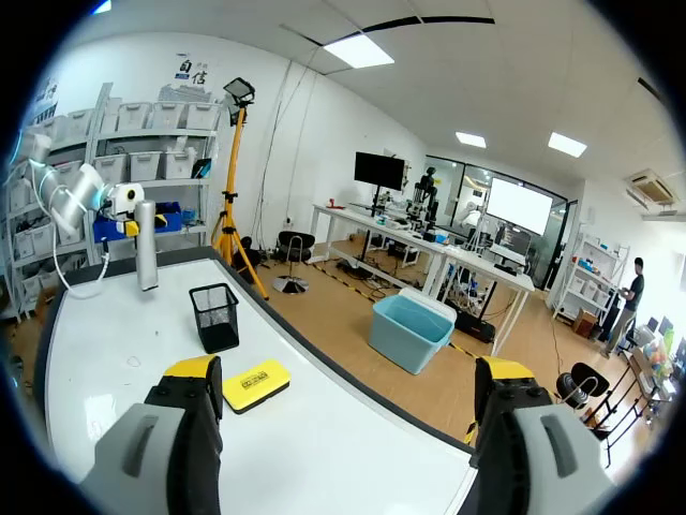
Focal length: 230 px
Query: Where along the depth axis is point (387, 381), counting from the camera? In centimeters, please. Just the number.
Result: 130.0
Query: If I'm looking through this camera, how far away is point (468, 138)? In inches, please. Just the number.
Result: 143.8
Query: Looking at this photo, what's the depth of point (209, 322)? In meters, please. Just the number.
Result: 0.309
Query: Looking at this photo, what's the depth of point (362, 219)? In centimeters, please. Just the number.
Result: 227.9
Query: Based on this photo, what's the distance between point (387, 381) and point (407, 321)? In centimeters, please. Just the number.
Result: 52.8
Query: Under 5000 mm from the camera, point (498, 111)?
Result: yes
